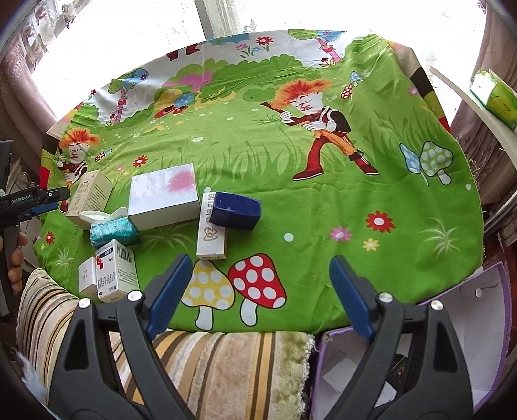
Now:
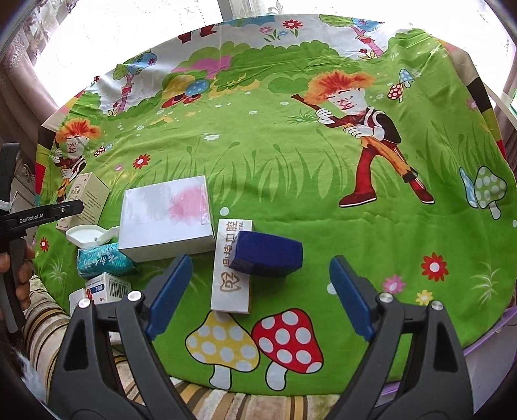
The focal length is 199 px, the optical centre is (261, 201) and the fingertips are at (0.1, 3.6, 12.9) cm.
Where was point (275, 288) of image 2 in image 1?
[245, 239]
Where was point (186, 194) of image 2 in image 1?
[178, 175]
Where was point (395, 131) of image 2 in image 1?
[346, 123]
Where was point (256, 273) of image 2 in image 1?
[229, 226]
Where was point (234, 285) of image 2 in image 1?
[214, 235]
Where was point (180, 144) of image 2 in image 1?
[172, 146]
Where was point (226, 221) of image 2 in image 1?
[208, 193]
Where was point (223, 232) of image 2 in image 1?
[206, 200]
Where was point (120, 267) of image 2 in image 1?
[126, 235]
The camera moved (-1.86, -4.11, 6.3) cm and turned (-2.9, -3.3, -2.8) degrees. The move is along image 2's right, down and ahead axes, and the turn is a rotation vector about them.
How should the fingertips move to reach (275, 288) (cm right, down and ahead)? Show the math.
Same point in image 1: (245, 239)
Lens distortion: too large to triangulate
Depth by eye ≈ 15.0 cm
Right of the camera ≈ 1.1 cm
Down from the camera ≈ 7.1 cm
From the fingertips = (right, down, depth) - fingertips = (1.1, 7.1, 15.0) - (0.1, 3.6, 12.9) = (1.0, 3.5, 2.1) cm
Would closing now pinch that exact spot? no
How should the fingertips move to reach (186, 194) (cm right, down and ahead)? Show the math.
Same point in image 1: (178, 175)
Lens distortion: small
Corrected for the turn = (178, 175) rotated by (2.9, 3.3, 2.8) degrees = (192, 162)
Parallax in y = 162 - 194 = -32 px
Pixels from centre = 162 - 201 = -39 px
Depth = (focal length × move down - pixels from centre × move ahead) / parallax = (199 × (-4.11) - (-39) × 6.3) / (-32) = (-817.89 - (-245.7)) / (-32) = -572.19 / (-32) = 17.9 cm
Right of the camera ≈ -7.1 cm
Down from the camera ≈ -0.7 cm
From the fingertips = (right, down, depth) - fingertips = (-7.1, -0.7, 17.9) - (0.1, 3.6, 12.9) = (-7.2, -4.3, 5.0) cm
Would closing now pinch that exact spot? no
